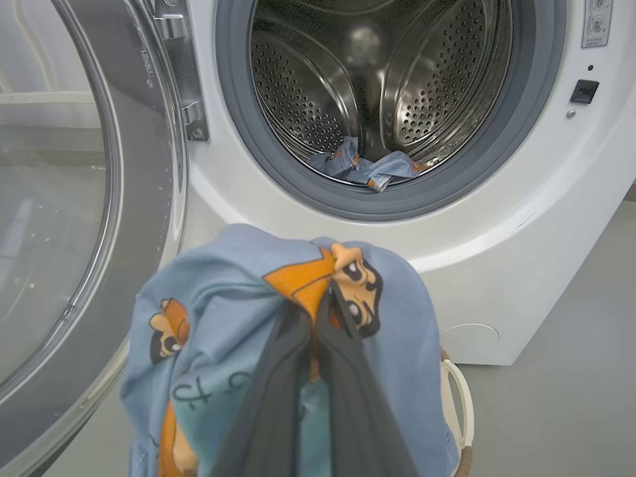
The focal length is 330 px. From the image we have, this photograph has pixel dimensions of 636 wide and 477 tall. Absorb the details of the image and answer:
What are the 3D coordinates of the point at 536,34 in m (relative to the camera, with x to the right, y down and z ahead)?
(0.193, -0.181, 0.266)

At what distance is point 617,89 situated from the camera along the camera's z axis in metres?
0.282

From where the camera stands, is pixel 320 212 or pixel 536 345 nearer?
pixel 320 212

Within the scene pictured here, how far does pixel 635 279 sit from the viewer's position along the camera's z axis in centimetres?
74.2

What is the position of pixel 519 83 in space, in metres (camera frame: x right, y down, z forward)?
(0.199, -0.154, 0.303)

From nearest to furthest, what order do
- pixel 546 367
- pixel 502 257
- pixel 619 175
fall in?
pixel 619 175
pixel 502 257
pixel 546 367

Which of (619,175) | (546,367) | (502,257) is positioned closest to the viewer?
(619,175)

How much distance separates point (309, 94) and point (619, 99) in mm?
468

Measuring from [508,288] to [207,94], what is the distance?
0.440m

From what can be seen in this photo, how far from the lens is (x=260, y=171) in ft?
1.186

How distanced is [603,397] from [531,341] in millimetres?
130

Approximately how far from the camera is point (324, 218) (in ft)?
1.299

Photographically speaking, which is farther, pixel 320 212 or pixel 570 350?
pixel 570 350

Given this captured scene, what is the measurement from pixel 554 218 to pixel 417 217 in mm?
154

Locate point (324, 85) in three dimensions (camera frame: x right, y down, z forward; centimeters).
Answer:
(1.3, -29.7, 60.9)

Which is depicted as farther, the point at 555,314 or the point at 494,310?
the point at 555,314

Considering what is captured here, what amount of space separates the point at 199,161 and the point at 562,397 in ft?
2.136

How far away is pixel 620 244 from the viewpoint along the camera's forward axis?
2.832 ft

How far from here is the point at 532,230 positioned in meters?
0.371

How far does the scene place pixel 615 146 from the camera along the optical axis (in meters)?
0.305

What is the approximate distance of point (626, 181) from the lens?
0.326 meters

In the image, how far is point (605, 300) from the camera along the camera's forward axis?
0.683 m

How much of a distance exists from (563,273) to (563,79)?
249 mm
